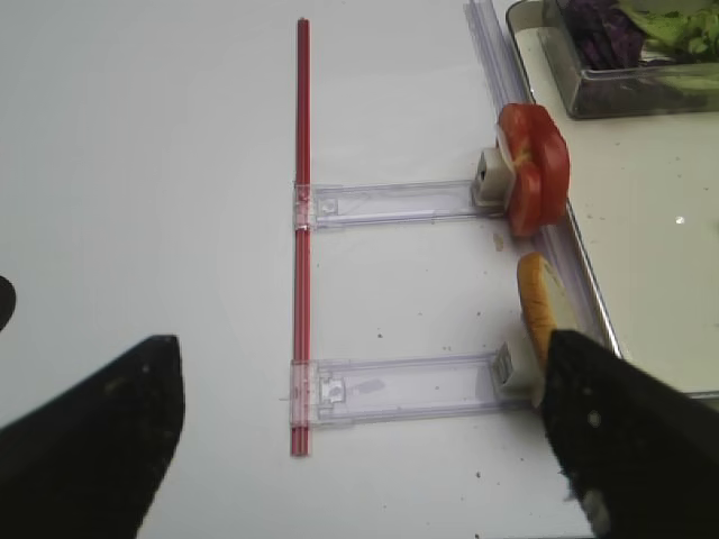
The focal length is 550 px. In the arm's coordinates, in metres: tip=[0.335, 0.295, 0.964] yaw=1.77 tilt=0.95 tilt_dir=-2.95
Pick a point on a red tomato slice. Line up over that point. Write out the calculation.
Red tomato slice: at (525, 202)
Going straight down, the gripper lands at: (359, 508)
Offset right in the image ≈ 0.106 m
Offset up in the image ≈ 0.167 m
Image right, in the arm's axes = (cos(yaw), sin(yaw)) = (cos(1.77), sin(1.77)) = (-0.198, 0.980)
Image up, in the arm's axes = (-sin(yaw), cos(yaw)) = (-0.980, -0.198)
Move = offset right · image right + offset up · image up = 0.106 · (-0.198, 0.980) + 0.167 · (-0.980, -0.198) = (-0.185, 0.071) m
New position = tip + move = (0.335, 0.295) + (-0.185, 0.071) = (0.150, 0.366) m
Distance to move = √((-0.185)² + 0.071²) = 0.198 m
Already lined up (within 0.02 m)? 0.198 ≥ 0.02, so no
